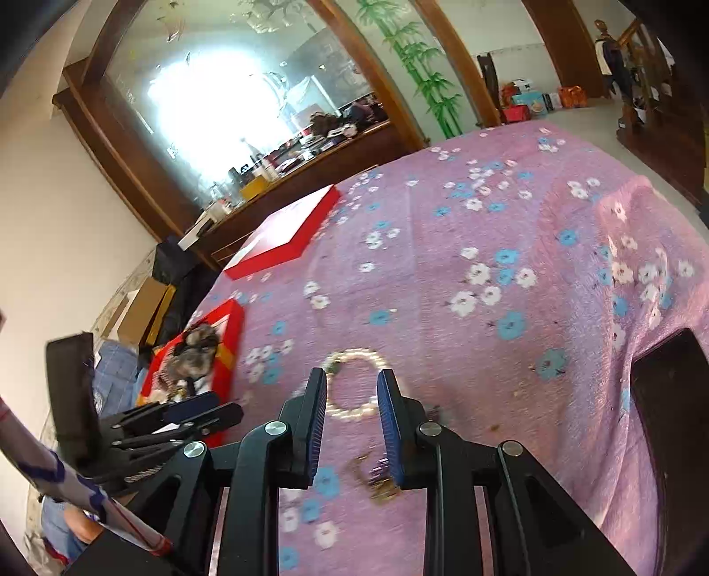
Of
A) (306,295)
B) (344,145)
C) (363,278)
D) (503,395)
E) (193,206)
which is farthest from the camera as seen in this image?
(193,206)

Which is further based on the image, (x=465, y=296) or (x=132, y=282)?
(x=132, y=282)

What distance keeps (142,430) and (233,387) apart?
14.8 centimetres

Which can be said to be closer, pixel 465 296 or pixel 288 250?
pixel 465 296

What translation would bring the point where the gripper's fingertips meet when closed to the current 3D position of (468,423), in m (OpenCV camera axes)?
(0.074, 0.038, 0.021)

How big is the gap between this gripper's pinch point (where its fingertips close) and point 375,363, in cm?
10.0

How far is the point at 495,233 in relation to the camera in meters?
0.254

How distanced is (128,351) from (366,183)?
4.625 feet

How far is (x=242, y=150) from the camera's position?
0.993m

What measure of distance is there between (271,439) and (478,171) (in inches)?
17.90

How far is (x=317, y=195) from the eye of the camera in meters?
0.586

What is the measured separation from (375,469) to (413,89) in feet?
3.124

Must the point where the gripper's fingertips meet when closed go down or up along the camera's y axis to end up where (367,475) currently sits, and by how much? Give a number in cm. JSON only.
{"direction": "down", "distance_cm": 7.9}

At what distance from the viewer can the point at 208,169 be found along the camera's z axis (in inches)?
43.34

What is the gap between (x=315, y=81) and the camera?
69.0cm

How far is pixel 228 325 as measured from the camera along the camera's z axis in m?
0.382

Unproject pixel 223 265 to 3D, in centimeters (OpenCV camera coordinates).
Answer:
(-66.6, -21.7, 131.4)

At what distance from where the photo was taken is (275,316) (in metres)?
0.375

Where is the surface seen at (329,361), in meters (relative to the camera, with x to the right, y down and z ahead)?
(-0.019, 0.053, 0.257)

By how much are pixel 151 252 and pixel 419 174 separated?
1814 mm

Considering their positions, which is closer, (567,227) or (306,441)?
(306,441)

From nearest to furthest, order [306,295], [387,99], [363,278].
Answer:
[363,278]
[306,295]
[387,99]

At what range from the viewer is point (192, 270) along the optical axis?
1.309 metres

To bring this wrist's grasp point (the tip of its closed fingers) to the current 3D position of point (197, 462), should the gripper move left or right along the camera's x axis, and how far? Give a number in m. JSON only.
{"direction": "left", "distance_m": 0.042}

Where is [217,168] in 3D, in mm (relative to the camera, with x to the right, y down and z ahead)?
(-640, -668, 1082)

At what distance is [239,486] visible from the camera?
5.0cm

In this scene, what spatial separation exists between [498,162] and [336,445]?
0.456 meters
